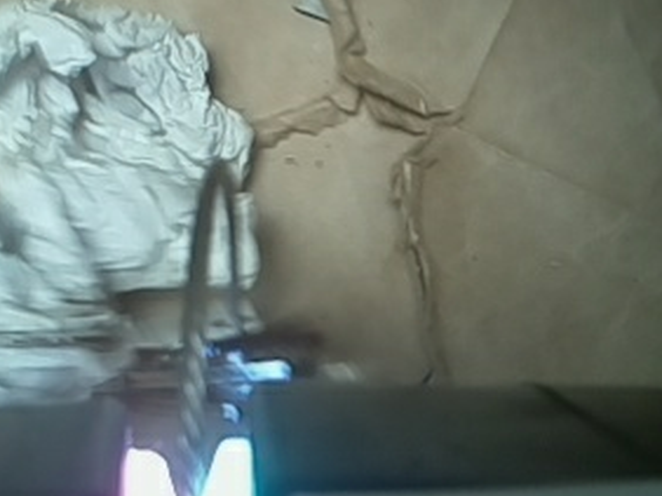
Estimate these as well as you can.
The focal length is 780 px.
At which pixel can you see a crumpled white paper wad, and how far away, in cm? (71,144), 13.3 cm
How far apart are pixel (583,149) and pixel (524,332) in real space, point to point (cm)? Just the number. 3.7
